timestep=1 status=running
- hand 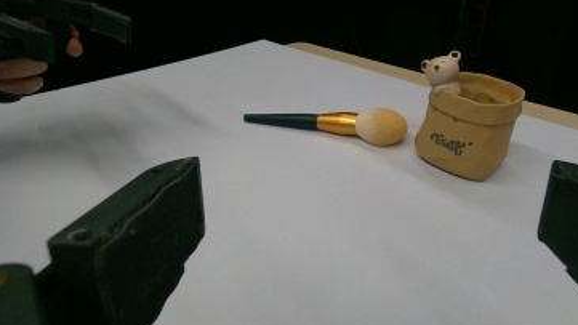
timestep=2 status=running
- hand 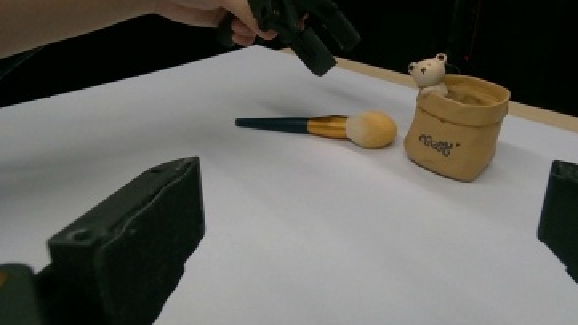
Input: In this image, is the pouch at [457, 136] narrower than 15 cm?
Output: Yes.
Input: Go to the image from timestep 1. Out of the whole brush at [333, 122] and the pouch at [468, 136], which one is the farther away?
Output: The whole brush is more distant.
